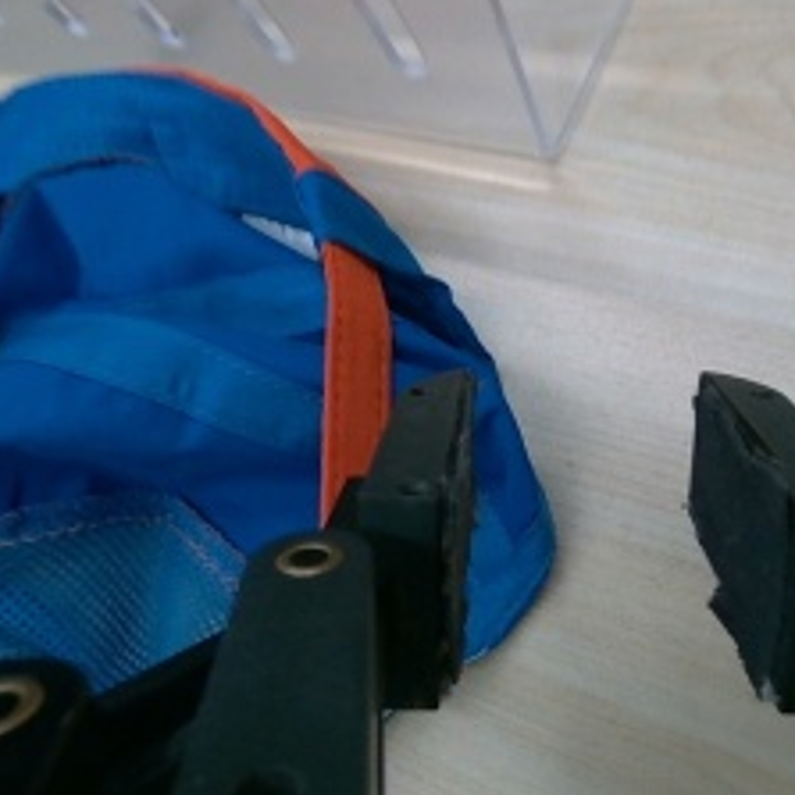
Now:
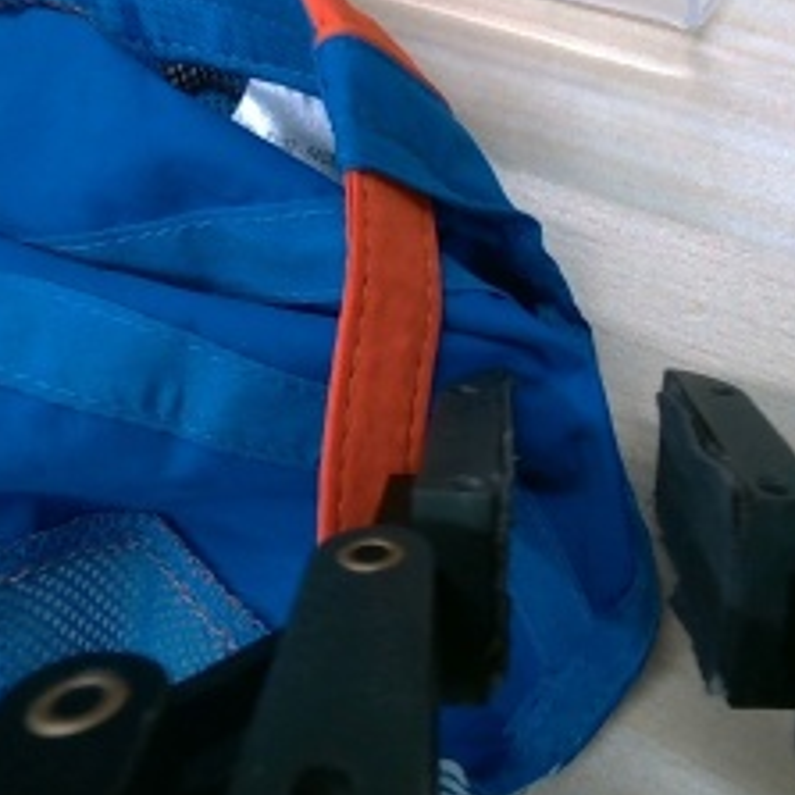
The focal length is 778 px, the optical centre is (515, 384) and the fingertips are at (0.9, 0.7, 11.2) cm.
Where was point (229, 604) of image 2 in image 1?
[236, 557]
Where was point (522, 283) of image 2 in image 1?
[440, 329]
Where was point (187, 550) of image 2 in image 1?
[201, 520]
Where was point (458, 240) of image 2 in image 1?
[395, 298]
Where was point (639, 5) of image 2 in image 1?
[511, 145]
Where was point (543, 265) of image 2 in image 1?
[454, 317]
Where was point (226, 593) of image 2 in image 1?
[233, 549]
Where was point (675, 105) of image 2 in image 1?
[540, 206]
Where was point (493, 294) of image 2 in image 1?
[424, 332]
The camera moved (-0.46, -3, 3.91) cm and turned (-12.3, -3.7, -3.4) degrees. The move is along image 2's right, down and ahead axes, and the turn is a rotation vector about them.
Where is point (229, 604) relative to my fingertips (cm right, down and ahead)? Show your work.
Same point in image 1: (236, 557)
Lens distortion: small
Without the rotation = (236, 557) rotated by (12.3, 3.7, 3.4) degrees = (292, 371)
Shift in y = 371 - 604 = -233 px
Pixels from centre = 371 - 384 = -13 px
Depth = (focal length · move down - pixels from centre · move ahead) / shift = (778 · (-3) - (-13) · 3.91) / (-233) = (-2334 - (-50.83)) / (-233) = -2283.17 / (-233) = 9.8 cm
Right of the camera = (x - centre x) · depth / focal length = (229 - 515) · 9.8 / 778 = -3.6 cm
Down from the camera = (y - centre y) · depth / focal length = (604 - 384) · 9.8 / 778 = 2.8 cm
Offset = (right, down, depth) - fingertips = (-3.6, 2.8, 9.8) - (0.9, 0.7, 11.2) = (-4.5, 2.1, -1.4) cm
Is that point where the fingertips would close? maybe
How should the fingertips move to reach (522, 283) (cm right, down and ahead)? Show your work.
Same point in image 1: (440, 329)
Lens distortion: small
Without the rotation = (440, 329) rotated by (12.3, 3.7, 3.4) degrees = (497, 153)
Shift in y = 153 - 283 = -130 px
Pixels from centre = 153 - 384 = -231 px
Depth = (focal length · move down - pixels from centre · move ahead) / shift = (778 · (-3) - (-231) · 3.91) / (-130) = (-2334 - (-903.21)) / (-130) = -1430.79 / (-130) = 11.0 cm
Right of the camera = (x - centre x) · depth / focal length = (522 - 515) · 11.0 / 778 = 0.1 cm
Down from the camera = (y - centre y) · depth / focal length = (283 - 384) · 11.0 / 778 = -1.4 cm
Offset = (right, down, depth) - fingertips = (0.1, -1.4, 11.0) - (0.9, 0.7, 11.2) = (-0.8, -2.1, -0.2) cm
Is that point where the fingertips would close? no
